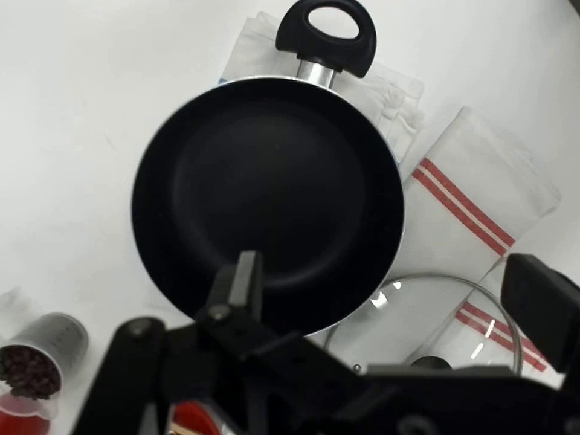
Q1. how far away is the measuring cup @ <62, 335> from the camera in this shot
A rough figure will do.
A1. 49cm

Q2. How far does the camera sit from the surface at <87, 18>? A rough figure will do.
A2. 47cm

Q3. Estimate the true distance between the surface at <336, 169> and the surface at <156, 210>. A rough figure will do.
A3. 19cm

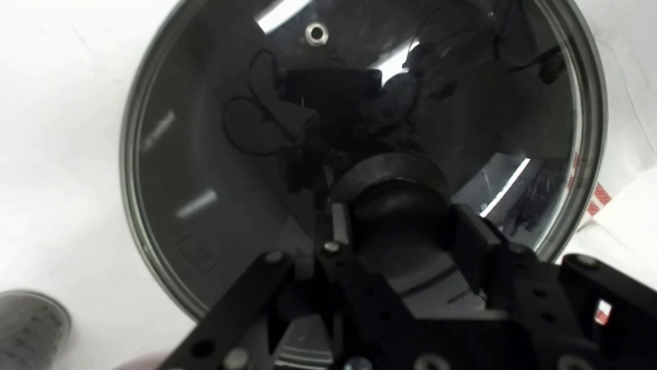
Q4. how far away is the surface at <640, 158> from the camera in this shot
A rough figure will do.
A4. 36cm

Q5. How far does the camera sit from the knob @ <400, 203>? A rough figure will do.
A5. 16cm

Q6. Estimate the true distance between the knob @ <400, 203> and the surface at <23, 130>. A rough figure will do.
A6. 27cm

